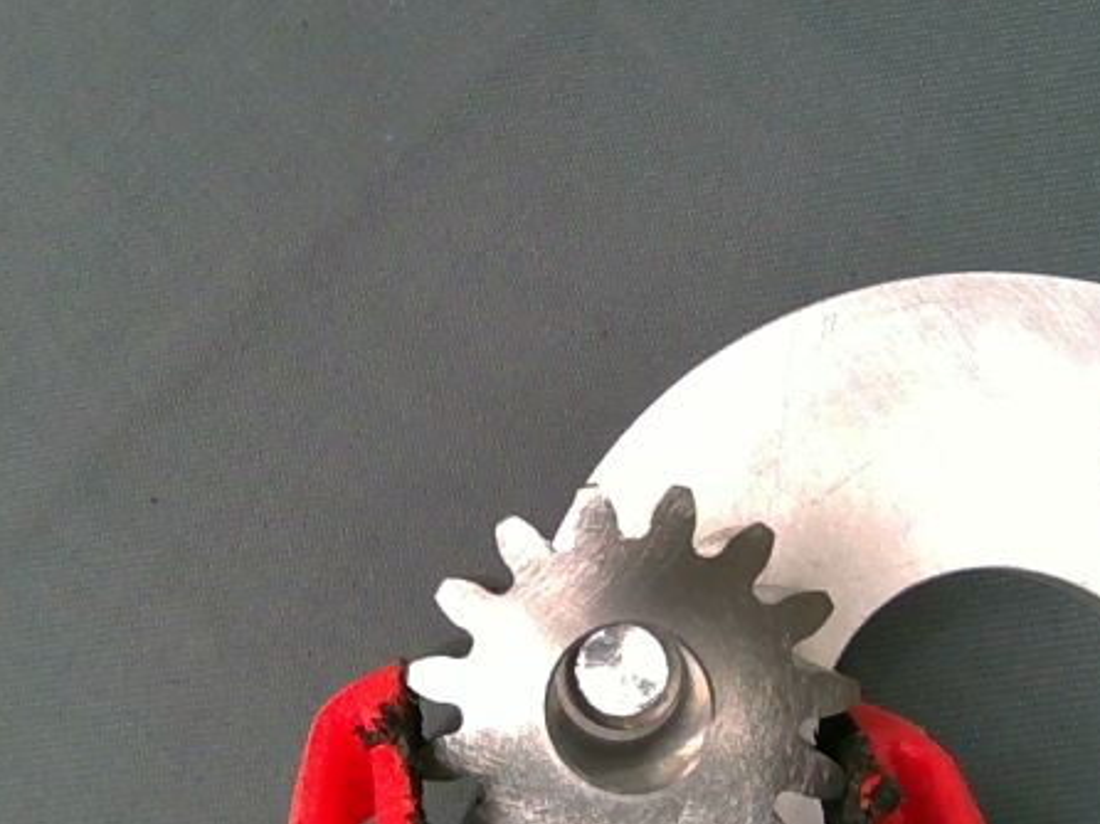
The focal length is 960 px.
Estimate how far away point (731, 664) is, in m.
0.086
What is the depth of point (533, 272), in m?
0.152
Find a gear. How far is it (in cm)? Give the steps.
Position in the image: (635, 696)
Endpoints: (452, 772), (794, 658)
Span in the image = √((794 − 452)² + (772 − 658)²) = 360 px
Real span ≈ 3.2 cm
Depth = focal length × real span ÷ span in the image = 960 × 3.2 ÷ 360 = 8.5 cm
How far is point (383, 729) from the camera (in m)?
0.088
